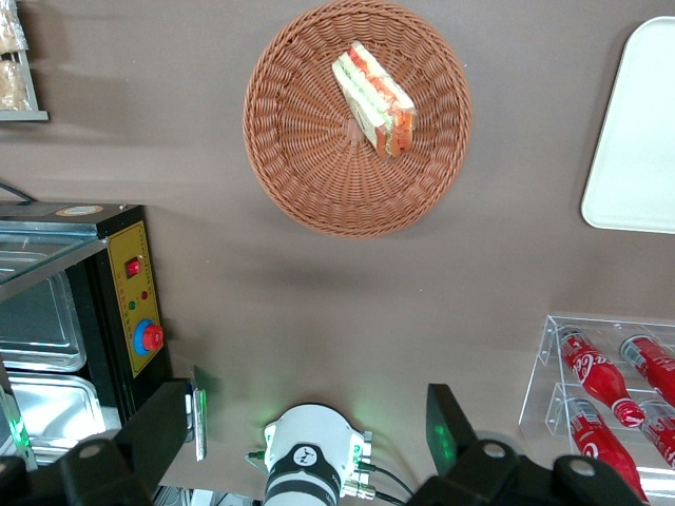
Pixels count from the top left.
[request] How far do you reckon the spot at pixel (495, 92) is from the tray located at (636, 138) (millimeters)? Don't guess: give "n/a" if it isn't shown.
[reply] 201 mm.
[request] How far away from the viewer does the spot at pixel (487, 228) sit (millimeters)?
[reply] 612 mm.
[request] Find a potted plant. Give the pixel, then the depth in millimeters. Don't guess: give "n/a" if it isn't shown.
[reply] n/a
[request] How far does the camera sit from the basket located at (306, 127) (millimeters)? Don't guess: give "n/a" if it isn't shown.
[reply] 574 mm.
